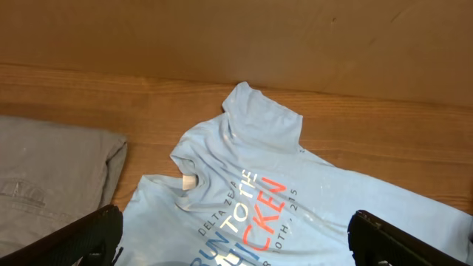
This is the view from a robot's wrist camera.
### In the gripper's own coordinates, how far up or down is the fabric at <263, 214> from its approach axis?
Down by 29.5 centimeters.

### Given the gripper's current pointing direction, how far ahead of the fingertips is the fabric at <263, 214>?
30.1 centimeters.

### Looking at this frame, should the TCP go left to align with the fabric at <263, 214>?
No.

